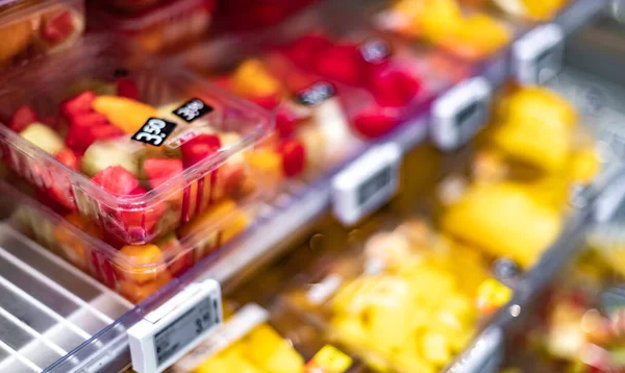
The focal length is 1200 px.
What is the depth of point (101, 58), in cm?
84.7
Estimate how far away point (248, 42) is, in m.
0.98
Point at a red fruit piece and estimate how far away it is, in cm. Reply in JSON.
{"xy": [90, 135], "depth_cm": 76.1}
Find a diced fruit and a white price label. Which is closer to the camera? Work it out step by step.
Diced fruit: pixel (124, 112), depth: about 78.2 cm
White price label: pixel (366, 183), depth: about 86.6 cm
Comparison: 78.2 < 86.6
Closer to the camera: diced fruit
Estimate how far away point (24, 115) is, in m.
0.78
